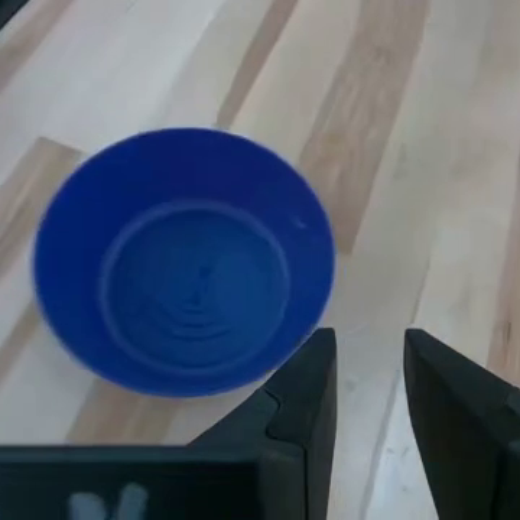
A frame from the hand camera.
Input: Fingertips to the blue mini bowl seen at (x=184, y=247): how far?
Output: 14.9 centimetres
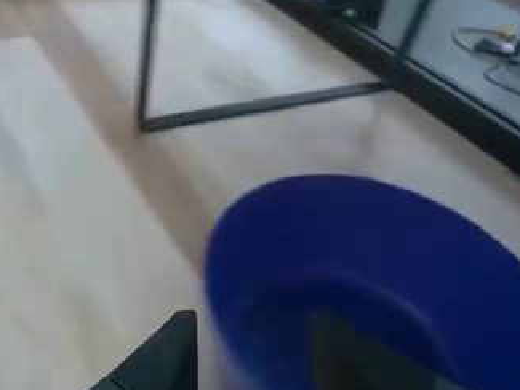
Input: Fingertips to the blue bowl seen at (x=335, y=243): how far?
Output: 11.3 centimetres
